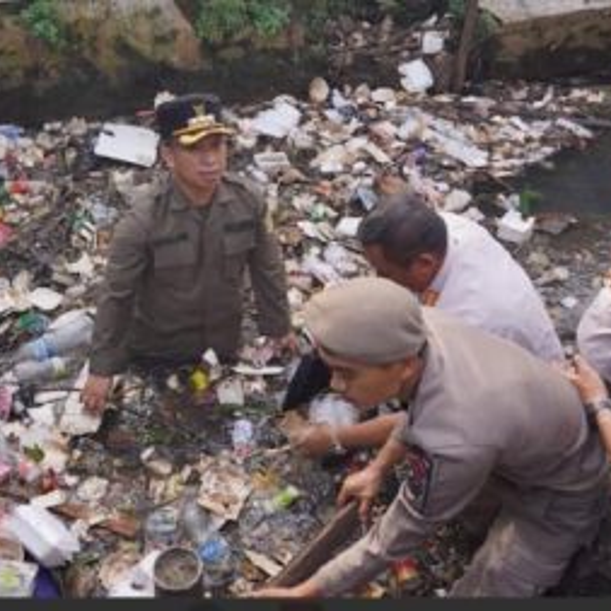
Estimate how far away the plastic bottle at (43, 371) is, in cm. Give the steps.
Edge pixels: (12, 373), (67, 366)
Actual size ≈ 28.4 cm
Size in pixels = sqrt((67 - 12)^2 + (373 - 366)^2) = 55 px
Focal length ≈ 920 px
Depth = focal length * actual size / size in pixels = 920 * 28.4 / 55 = 475.1 cm
